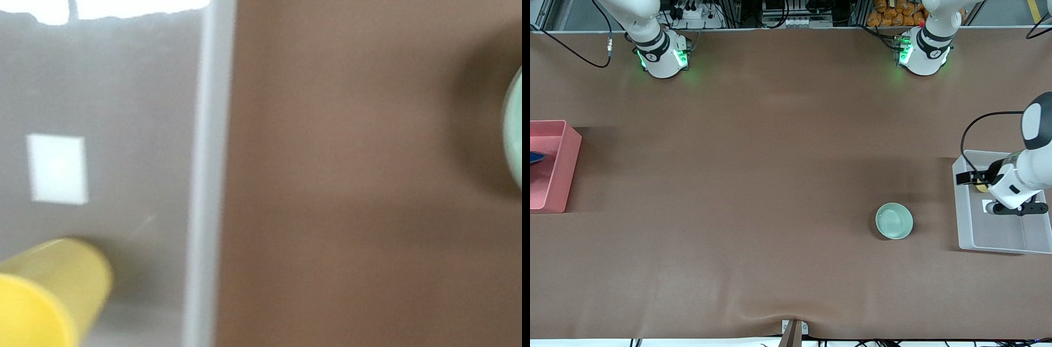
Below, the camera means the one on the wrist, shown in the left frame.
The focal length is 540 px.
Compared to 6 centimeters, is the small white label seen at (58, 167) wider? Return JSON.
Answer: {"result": false}
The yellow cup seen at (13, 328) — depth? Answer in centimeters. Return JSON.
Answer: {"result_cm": 33.2}
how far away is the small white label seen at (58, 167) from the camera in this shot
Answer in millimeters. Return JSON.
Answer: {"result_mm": 359}
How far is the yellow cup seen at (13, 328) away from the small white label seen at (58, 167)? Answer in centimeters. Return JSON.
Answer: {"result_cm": 10.7}
